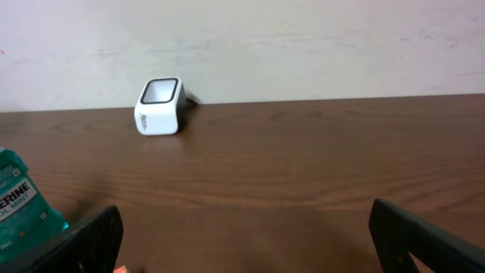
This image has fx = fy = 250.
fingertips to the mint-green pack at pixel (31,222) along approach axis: 12.6cm.
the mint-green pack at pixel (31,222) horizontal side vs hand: Left.
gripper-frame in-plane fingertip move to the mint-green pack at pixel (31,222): 22.5cm left, then 12.2cm down.
